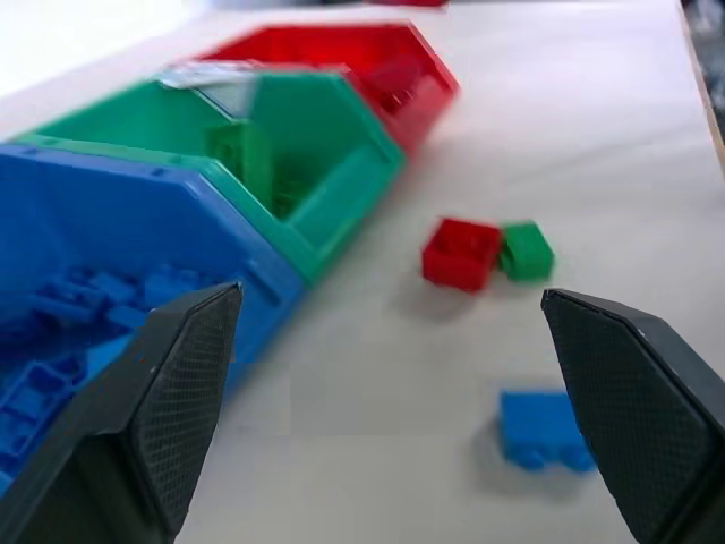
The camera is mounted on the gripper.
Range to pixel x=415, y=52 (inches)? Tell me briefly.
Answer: Pixel x=415, y=52 sits about 13.7 inches away.
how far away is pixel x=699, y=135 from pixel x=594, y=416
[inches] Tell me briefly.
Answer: They're about 12.6 inches apart.
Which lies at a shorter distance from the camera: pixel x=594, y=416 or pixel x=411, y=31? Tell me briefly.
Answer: I'd say pixel x=594, y=416.
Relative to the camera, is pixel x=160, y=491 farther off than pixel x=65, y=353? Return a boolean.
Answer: False
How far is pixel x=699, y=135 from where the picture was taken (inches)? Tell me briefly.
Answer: Somewhere near 12.1 inches.
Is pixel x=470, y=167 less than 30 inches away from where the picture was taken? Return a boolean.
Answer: True
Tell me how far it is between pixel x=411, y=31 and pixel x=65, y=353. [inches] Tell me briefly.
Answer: I get 12.5 inches.
